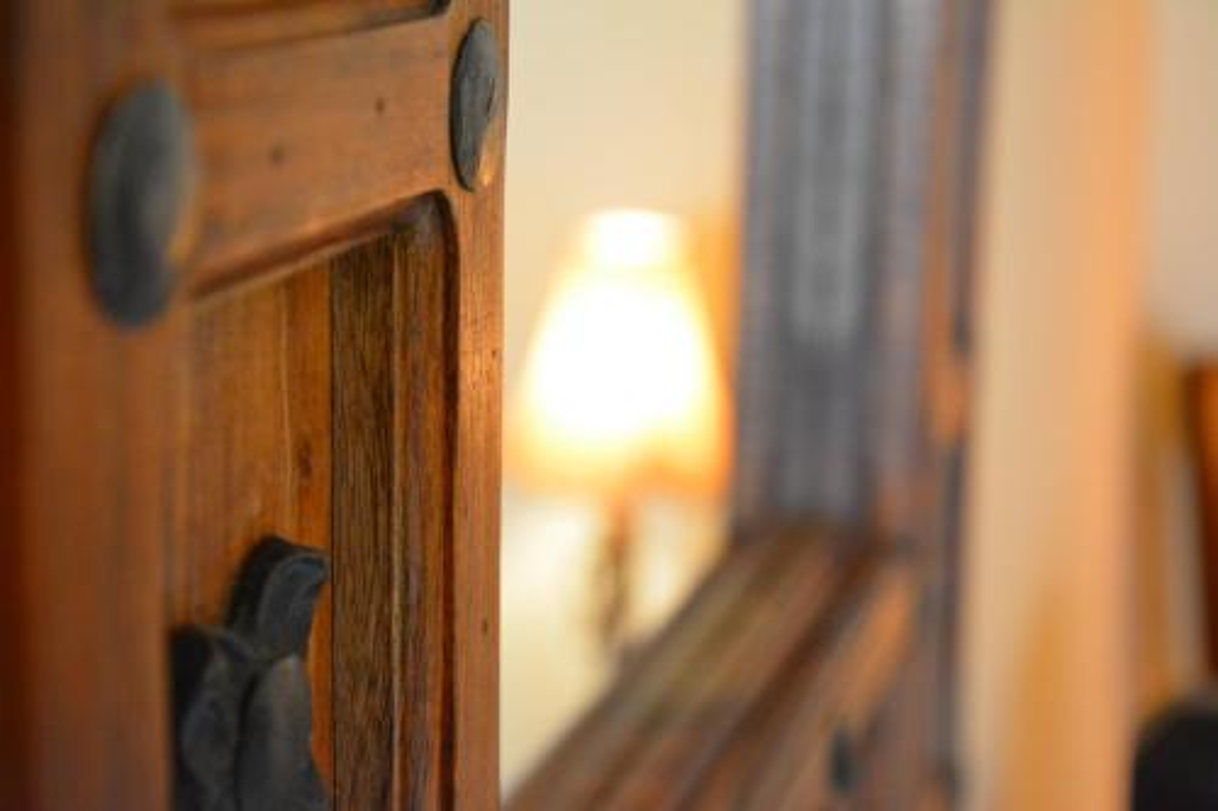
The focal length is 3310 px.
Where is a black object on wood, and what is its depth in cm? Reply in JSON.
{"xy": [140, 200], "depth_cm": 47.7}
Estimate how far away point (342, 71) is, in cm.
50.4
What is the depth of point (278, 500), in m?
0.519
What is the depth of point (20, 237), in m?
0.469
